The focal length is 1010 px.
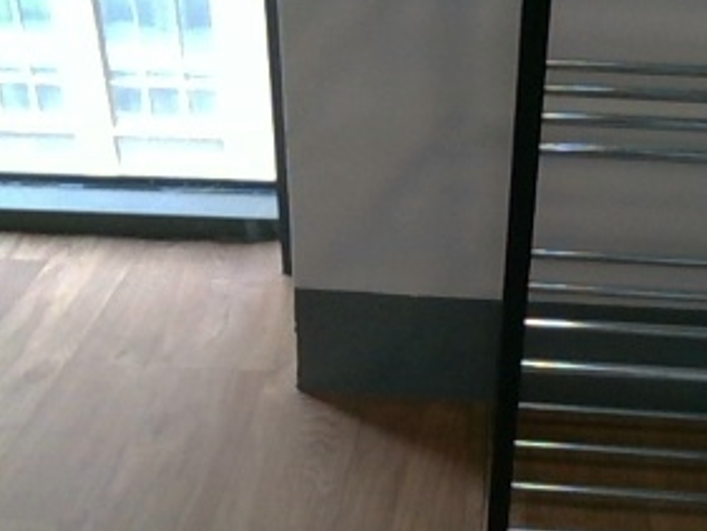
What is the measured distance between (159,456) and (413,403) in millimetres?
251

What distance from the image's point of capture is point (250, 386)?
104.7cm

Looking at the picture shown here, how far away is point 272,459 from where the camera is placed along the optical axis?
92.5 cm

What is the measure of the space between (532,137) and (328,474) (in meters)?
0.406

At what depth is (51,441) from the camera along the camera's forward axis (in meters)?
0.974

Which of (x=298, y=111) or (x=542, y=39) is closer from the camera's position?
(x=542, y=39)

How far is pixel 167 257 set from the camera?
135.4 cm

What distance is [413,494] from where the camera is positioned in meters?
0.867

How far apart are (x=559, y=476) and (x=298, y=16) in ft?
1.478

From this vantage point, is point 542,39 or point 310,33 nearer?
point 542,39

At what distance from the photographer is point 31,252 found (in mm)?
1396

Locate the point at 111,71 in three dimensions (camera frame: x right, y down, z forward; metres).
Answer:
(-0.367, -0.293, 1.614)

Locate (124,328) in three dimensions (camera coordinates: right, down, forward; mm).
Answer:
(-263, 75, 1183)

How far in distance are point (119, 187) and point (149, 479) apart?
725 mm

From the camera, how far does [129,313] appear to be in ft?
3.989

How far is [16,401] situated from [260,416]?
10.27 inches

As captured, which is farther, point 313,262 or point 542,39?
point 313,262

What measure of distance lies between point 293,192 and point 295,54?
13.0 centimetres

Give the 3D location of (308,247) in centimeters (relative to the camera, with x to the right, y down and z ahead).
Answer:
(-4.1, -1.5, 95.6)

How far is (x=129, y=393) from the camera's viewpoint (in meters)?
1.045

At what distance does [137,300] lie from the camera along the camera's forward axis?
4.078ft
